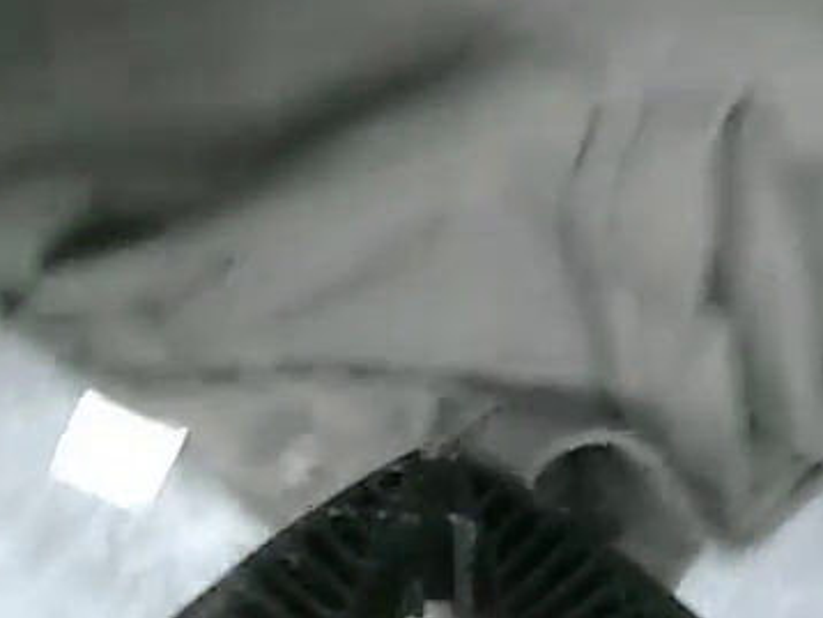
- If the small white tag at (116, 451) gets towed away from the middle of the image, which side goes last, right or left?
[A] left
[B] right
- B
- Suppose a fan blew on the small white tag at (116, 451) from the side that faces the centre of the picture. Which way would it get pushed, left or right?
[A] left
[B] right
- A
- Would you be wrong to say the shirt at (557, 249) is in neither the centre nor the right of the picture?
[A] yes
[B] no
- A
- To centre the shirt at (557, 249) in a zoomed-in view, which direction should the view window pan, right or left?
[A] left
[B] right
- B
